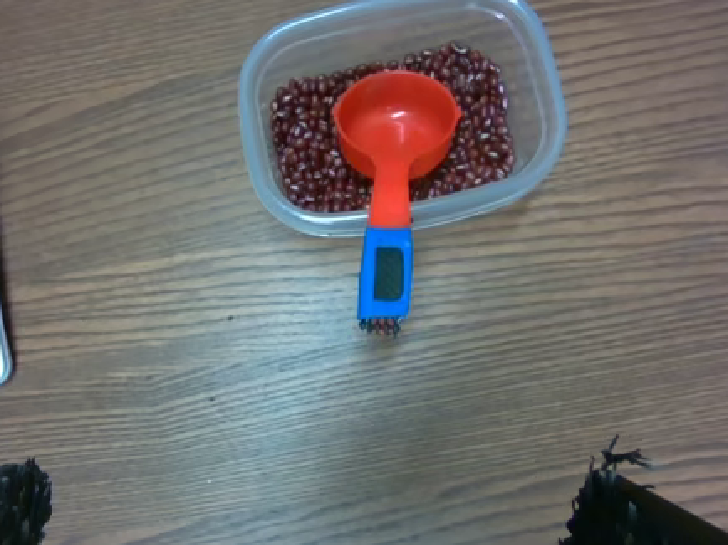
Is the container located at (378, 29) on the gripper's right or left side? right
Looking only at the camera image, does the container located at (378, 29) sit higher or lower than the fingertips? higher
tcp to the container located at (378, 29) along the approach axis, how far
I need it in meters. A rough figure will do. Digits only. 0.25
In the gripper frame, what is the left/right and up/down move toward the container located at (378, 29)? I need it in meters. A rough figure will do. right 0.03 and up 0.08
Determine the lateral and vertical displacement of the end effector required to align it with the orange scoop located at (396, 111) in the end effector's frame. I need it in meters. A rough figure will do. right 0.05 and up 0.04
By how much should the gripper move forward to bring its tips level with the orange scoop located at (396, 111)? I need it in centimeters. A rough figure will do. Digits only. 26
